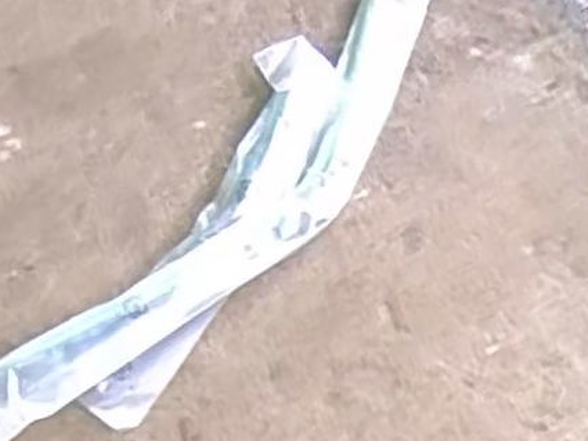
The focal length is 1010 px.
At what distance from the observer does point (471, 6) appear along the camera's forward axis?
3.078ft

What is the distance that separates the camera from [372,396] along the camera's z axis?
27.40 inches

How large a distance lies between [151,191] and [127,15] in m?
0.194

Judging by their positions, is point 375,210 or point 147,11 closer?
point 375,210

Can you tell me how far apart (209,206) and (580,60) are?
37.4cm

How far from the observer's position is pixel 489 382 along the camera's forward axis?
71.4cm

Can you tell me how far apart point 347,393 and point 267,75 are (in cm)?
28.9

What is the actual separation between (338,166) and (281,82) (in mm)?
98

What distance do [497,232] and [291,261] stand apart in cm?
16.7

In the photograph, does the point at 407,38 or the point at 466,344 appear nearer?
the point at 466,344

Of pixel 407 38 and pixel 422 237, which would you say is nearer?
pixel 422 237

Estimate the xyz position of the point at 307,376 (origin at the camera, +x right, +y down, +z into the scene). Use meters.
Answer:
(0.009, 0.107, 0.696)

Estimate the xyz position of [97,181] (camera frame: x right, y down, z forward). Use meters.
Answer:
(-0.151, -0.030, 0.765)

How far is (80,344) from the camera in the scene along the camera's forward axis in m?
0.639

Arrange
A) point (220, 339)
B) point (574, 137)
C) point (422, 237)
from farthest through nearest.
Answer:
point (574, 137), point (422, 237), point (220, 339)

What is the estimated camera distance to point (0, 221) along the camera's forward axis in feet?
2.388

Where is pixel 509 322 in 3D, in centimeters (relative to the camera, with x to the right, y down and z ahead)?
(15.4, 7.4, 74.3)

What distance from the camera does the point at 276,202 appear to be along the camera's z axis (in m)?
0.744

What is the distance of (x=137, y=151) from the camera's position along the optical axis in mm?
787

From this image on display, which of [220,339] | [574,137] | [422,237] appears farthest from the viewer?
[574,137]

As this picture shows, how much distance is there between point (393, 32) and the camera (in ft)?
2.954

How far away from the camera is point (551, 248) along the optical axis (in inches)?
31.07

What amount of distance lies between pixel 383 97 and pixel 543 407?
286mm
